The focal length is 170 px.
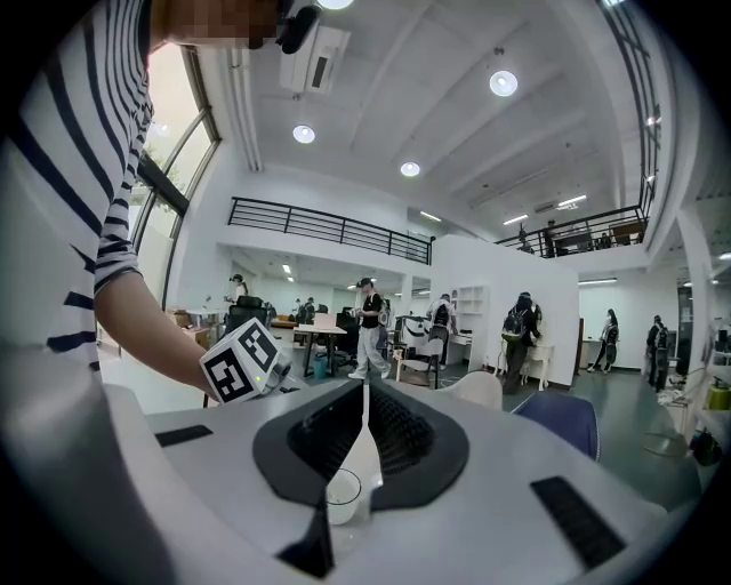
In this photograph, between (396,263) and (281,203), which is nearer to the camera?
(281,203)

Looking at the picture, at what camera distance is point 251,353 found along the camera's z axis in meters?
0.167

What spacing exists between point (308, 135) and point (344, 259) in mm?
3112

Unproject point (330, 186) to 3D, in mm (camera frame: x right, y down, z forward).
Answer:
(-969, -2869, 4219)

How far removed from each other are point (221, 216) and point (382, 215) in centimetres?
413.9

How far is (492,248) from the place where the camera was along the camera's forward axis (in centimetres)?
331.4

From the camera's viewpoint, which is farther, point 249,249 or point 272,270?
point 272,270

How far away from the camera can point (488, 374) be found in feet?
2.738

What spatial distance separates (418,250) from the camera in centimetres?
502.4

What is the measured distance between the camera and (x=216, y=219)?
293.2 centimetres

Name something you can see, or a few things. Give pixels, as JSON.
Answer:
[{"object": "straw", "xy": [362, 449]}]

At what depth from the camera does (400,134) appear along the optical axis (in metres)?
3.330

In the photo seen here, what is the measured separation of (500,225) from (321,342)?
24.586ft

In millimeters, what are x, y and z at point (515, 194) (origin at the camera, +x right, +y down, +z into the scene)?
(4770, -3112, 4037)

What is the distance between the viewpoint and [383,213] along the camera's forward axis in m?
4.705

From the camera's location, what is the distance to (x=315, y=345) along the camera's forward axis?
3.434 meters

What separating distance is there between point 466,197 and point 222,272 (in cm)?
779.4
